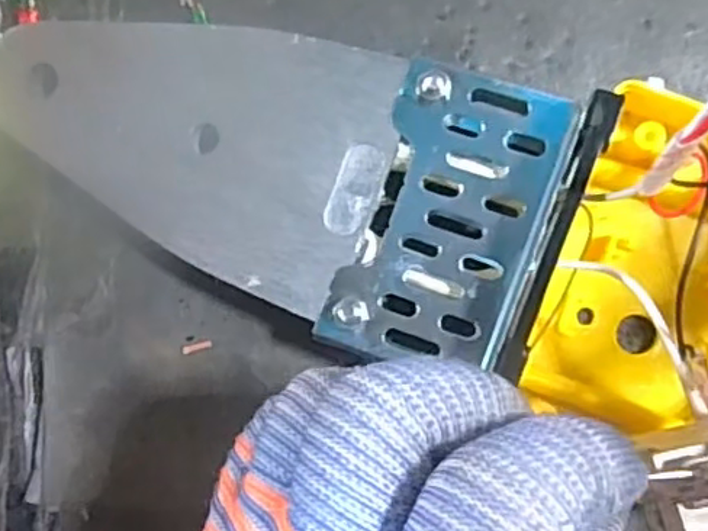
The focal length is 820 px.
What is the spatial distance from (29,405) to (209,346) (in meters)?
0.056

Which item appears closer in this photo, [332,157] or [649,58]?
[332,157]

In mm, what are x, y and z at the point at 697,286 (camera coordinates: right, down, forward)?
(91, 6, 231)

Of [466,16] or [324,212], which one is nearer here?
[324,212]

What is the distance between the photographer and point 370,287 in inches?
8.37

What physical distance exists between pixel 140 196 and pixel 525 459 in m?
0.133

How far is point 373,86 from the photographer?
21.6 centimetres

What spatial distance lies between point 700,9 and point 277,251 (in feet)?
0.448

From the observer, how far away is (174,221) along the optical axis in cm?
21.8

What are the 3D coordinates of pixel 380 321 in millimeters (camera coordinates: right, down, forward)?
(7, 14, 211)

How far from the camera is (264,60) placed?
0.713ft

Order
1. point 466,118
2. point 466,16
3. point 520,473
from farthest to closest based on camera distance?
point 466,16 → point 466,118 → point 520,473

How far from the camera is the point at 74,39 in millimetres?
225

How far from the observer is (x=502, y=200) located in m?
0.211

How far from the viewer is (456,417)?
14.5 centimetres

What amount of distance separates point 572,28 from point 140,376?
0.158m

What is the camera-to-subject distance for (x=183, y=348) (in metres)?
0.231

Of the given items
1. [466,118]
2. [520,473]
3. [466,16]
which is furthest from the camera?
[466,16]

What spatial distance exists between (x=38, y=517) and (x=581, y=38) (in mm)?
207

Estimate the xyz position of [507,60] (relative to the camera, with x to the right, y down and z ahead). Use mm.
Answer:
(43, -58, 240)

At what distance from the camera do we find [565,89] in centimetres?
23.9
